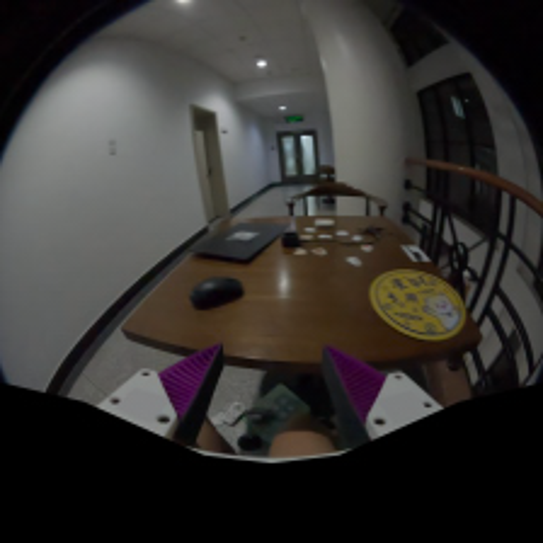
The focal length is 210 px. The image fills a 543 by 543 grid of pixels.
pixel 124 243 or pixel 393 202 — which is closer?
pixel 393 202

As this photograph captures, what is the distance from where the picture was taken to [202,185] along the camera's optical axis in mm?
3342

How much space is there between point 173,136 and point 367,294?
2834 millimetres

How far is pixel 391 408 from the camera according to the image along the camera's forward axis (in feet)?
0.215

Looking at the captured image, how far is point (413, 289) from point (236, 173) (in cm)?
450.7

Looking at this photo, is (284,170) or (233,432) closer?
(233,432)

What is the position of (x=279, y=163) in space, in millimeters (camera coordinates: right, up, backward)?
(273, 3626, -6545)

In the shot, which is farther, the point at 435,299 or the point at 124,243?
the point at 124,243

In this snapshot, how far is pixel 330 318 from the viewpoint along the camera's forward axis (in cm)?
30.5

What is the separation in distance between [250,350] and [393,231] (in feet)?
1.964

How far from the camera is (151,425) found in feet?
0.176

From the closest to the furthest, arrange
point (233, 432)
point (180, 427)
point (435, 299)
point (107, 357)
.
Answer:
point (180, 427) → point (435, 299) → point (233, 432) → point (107, 357)

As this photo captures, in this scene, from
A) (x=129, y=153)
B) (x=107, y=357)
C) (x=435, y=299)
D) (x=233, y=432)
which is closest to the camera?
(x=435, y=299)

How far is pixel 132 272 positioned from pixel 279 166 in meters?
6.241

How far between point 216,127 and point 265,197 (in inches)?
100.83

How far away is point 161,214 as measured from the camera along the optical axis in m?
2.130

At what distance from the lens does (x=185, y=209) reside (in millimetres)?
2589

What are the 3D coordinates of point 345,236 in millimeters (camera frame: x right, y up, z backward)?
(216, 101, -594)

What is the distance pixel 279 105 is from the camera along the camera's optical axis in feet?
14.305

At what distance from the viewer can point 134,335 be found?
298 millimetres

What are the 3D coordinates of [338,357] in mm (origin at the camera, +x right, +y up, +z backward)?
(43, -57, -126)

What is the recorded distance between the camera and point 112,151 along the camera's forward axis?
1.244 meters

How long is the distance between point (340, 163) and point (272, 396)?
1.673 meters
